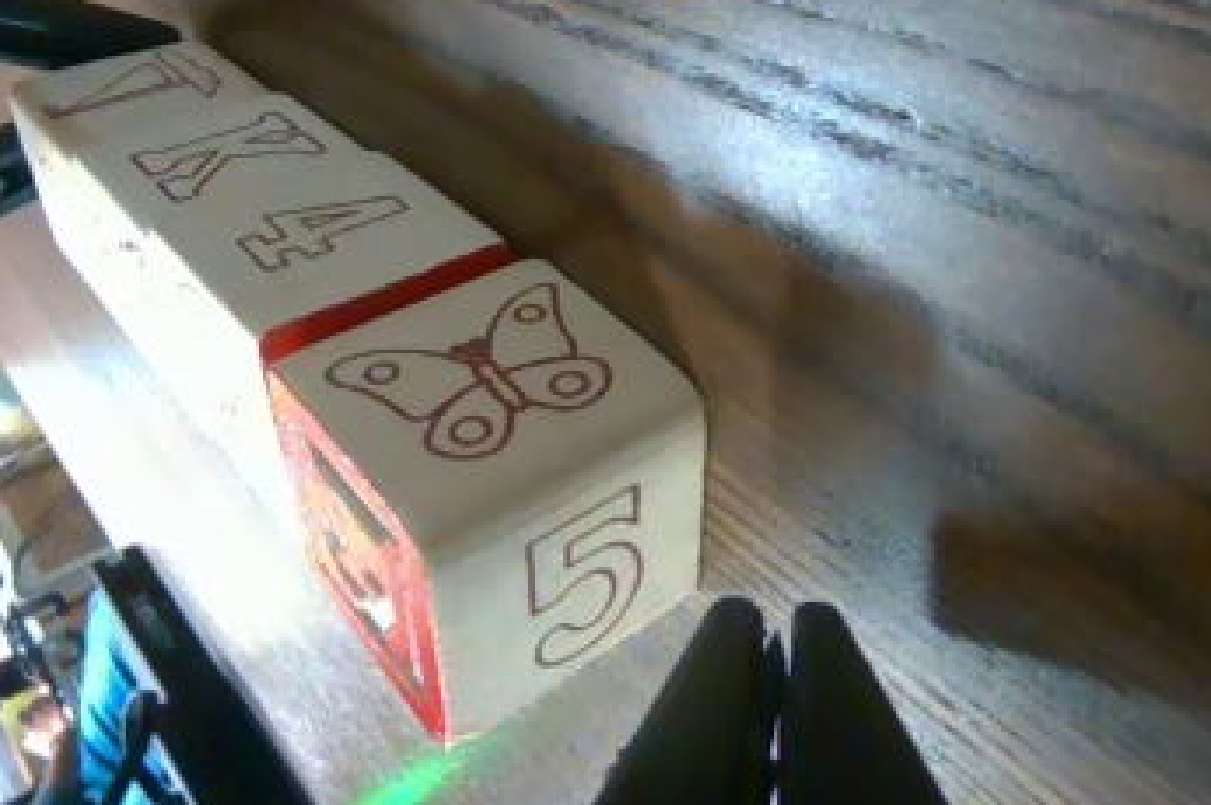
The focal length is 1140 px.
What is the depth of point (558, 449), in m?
0.099
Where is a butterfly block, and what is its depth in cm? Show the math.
Location: (491, 421)
Endpoints: (326, 585), (663, 358)
Size in the image = √((663 - 326)² + (585 - 358)²) = 406 px
True size ≈ 3.9 cm
Distance from the camera = focal length × true size / size in the image = 1140 × 3.9 / 406 = 11.0 cm
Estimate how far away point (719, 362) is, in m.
0.105
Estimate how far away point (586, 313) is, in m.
0.116
